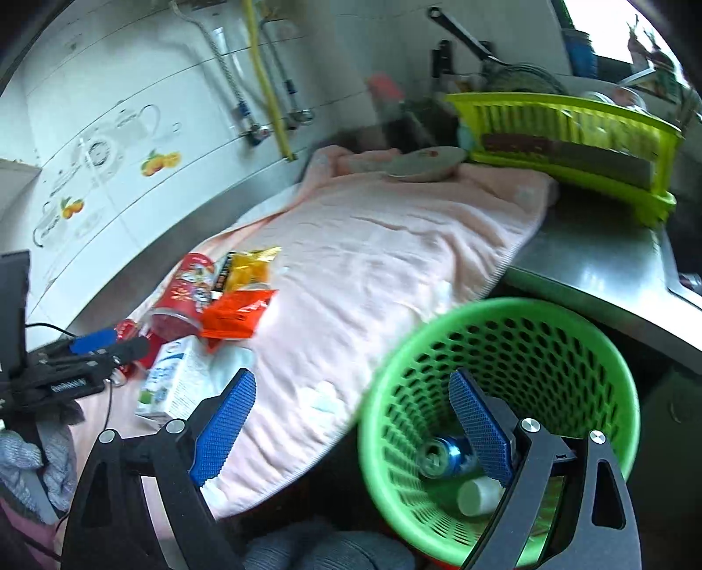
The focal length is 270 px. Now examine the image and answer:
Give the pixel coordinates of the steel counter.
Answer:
[592,272]

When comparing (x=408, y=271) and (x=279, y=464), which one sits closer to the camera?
(x=279, y=464)

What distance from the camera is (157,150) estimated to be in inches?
16.71

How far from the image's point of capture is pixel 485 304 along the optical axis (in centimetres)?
27.0

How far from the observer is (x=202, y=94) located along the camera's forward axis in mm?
431

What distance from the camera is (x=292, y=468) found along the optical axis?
20.4cm

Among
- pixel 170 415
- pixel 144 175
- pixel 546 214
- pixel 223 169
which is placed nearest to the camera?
pixel 170 415

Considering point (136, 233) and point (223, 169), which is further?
point (223, 169)

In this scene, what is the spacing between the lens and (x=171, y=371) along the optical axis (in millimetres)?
236

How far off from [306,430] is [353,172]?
641mm

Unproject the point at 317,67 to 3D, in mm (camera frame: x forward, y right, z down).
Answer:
(554, -94, -658)

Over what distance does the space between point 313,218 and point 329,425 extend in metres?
0.397

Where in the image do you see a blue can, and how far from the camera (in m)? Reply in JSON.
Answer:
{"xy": [448, 456], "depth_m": 0.276}

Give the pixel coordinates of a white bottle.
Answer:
(478,496)

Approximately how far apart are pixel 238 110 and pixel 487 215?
611mm

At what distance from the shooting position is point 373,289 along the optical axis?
0.293 metres

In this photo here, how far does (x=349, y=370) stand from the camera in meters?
0.234

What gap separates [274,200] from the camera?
596 millimetres

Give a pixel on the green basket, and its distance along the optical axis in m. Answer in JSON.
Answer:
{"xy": [505, 333], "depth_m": 0.282}

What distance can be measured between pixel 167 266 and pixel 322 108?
1.952 ft

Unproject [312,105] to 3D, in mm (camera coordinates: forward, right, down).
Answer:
(607, -107, -538)
